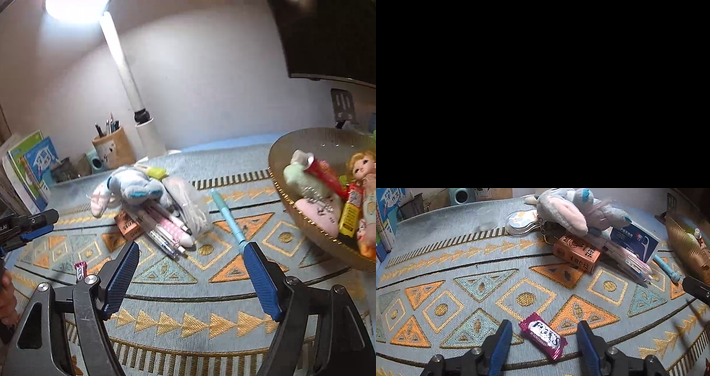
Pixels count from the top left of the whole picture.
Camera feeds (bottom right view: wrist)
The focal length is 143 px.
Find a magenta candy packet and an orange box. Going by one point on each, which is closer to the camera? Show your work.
Magenta candy packet: pixel (543, 339), depth ≈ 10.4 cm
Orange box: pixel (578, 254), depth ≈ 15.8 cm
Compare the depths: 10.4 < 15.8
Closer to the camera: magenta candy packet
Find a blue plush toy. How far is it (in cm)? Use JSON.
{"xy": [571, 212], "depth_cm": 12.4}
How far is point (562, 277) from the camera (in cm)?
15.6
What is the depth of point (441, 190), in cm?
20.9
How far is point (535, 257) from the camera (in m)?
0.17
